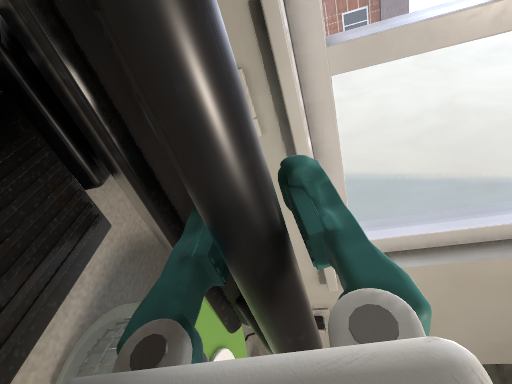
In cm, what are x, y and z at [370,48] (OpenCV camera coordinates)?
(18.2, -22.8, 47.9)

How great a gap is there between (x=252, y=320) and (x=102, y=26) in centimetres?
16.0

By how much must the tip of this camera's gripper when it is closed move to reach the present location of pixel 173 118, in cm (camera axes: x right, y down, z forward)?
(-1.9, -1.2, -6.4)

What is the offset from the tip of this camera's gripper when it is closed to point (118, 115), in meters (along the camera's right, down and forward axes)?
(-0.057, -0.028, -0.005)

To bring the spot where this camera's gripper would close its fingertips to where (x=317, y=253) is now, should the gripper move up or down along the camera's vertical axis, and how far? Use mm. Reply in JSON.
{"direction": "down", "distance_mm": 20}

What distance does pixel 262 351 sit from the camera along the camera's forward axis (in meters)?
1.029

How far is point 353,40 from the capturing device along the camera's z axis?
47.4cm

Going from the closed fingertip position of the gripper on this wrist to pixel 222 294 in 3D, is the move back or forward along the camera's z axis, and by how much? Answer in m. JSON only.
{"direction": "forward", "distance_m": 0.066}

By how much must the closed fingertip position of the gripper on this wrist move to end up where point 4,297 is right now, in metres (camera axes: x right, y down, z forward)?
(-0.199, 0.084, 0.112)

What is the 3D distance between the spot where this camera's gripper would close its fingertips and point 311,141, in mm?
490

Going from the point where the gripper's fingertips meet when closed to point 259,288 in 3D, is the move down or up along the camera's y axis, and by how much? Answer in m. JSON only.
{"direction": "down", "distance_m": 0.031}

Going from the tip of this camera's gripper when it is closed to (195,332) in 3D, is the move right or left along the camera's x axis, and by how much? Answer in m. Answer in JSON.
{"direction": "left", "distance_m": 0.019}

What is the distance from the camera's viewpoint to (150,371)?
52 millimetres

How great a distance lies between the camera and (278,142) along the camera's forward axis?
0.542m

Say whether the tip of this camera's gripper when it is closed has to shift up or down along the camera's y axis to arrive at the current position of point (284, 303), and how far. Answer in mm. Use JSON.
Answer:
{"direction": "down", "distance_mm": 38}

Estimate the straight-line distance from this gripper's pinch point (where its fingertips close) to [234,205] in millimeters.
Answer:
52

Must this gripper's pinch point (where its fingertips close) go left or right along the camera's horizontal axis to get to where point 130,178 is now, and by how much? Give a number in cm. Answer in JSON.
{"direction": "left", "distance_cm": 5.7}

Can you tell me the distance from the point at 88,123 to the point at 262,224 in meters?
0.089

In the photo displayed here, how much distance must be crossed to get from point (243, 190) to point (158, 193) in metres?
0.081

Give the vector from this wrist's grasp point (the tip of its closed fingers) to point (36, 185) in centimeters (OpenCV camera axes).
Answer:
(-20.1, -0.4, 14.9)
